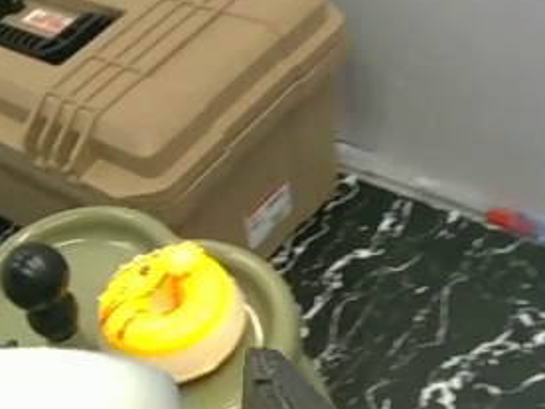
the spot at pixel (202, 297) observed depth (millimeters): 377
the spot at pixel (415, 40) camera range (millimeters): 726
distance from the spot at pixel (133, 80) to the spot at pixel (158, 133) (millimeters): 60
depth to the spot at pixel (324, 20) (millimeters): 667
the spot at pixel (202, 297) distance from the spot at pixel (415, 40) (millimeters): 416
nearer of the spot at pixel (429, 72) and the spot at pixel (137, 164): spot at pixel (137, 164)
